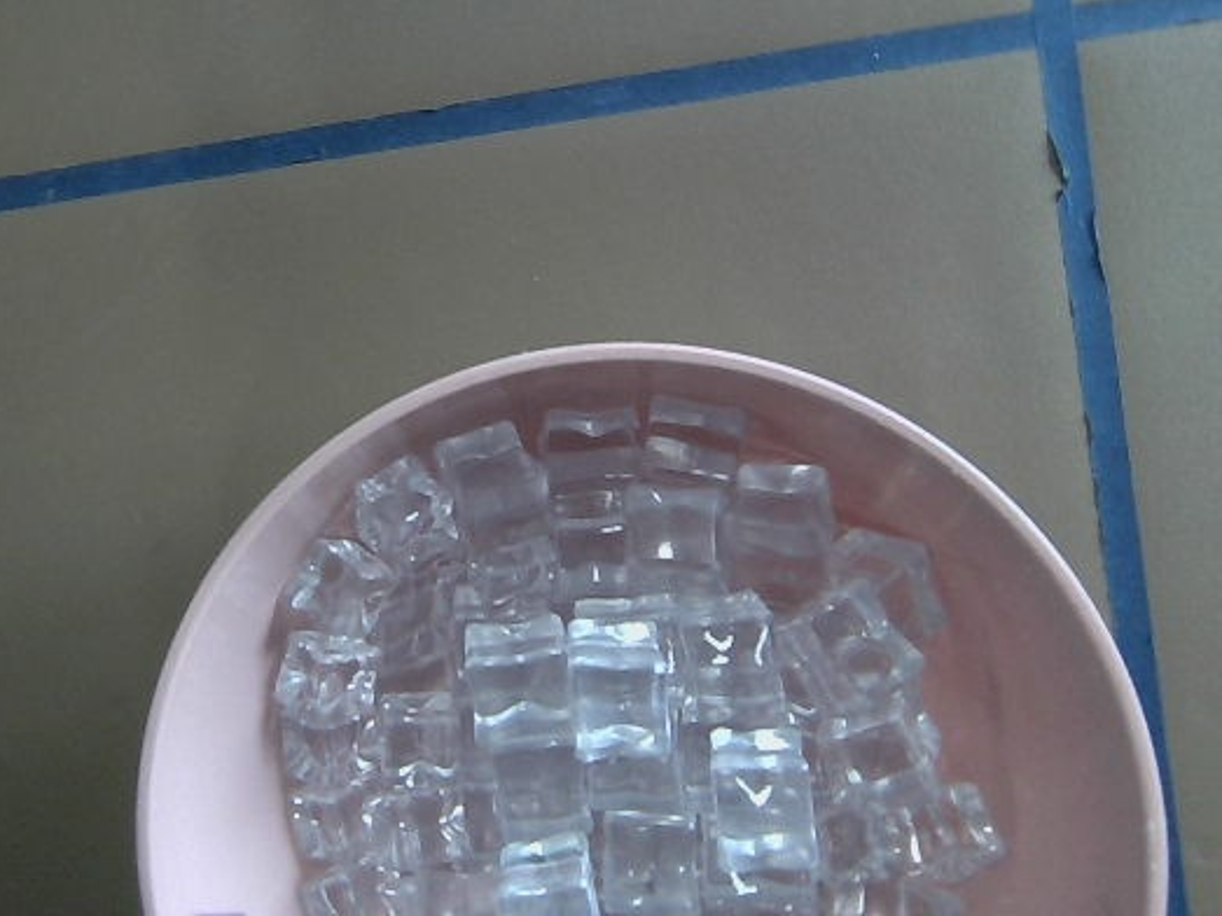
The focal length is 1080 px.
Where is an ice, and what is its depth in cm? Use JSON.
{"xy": [618, 664], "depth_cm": 25.8}
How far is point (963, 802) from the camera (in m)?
0.26
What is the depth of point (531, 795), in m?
0.26
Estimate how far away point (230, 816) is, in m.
0.26
